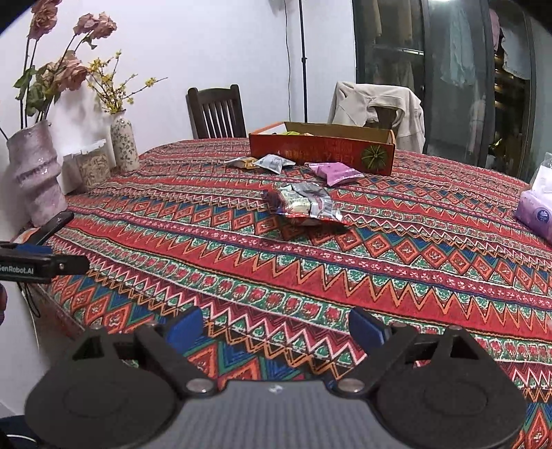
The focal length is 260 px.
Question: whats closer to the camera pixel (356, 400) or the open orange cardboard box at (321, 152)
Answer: Pixel (356, 400)

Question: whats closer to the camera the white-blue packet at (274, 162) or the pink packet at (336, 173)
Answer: The pink packet

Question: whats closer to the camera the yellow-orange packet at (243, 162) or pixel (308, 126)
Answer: The yellow-orange packet at (243, 162)

